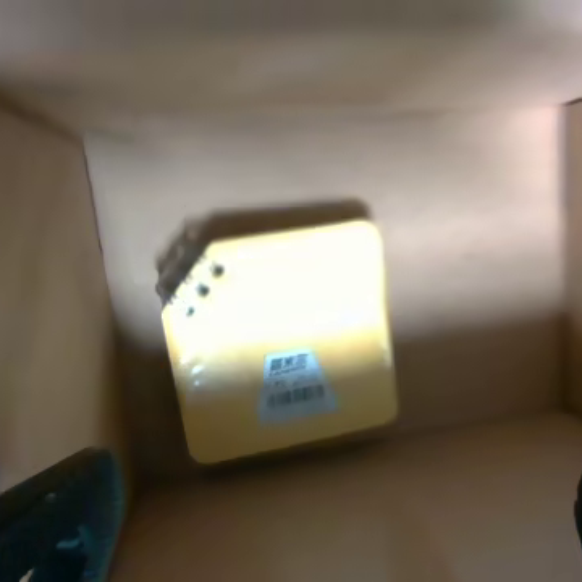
From the image, the width of the barcode label located at (296, 388) is estimated at 0.9 inches.
